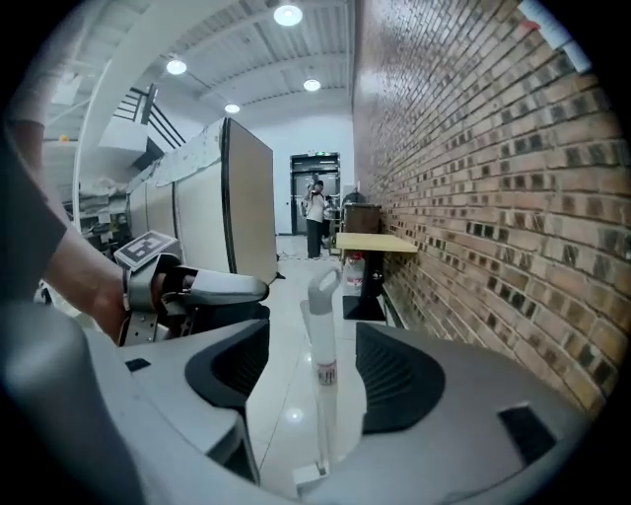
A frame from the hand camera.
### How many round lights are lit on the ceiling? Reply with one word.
Four

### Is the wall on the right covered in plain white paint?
No, it's brick.

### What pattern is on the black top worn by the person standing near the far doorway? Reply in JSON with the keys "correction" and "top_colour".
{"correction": "The top isn't black; it is light-coloured, and no pattern can be made out.", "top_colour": "light"}

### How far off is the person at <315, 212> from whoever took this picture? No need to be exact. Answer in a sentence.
The camera's distance to the person at <315, 212> comes out to 3.0 m.

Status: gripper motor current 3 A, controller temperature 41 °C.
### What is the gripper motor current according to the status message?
The gripper motor current is 3 A.

